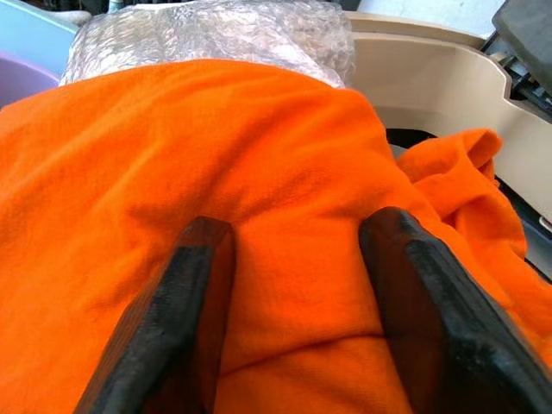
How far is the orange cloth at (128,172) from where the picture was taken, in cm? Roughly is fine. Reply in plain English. I'd say 10 centimetres.
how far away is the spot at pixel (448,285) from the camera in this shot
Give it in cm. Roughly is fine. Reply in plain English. Somewhere near 6 centimetres.
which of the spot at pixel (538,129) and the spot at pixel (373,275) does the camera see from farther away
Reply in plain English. The farther one is the spot at pixel (538,129).
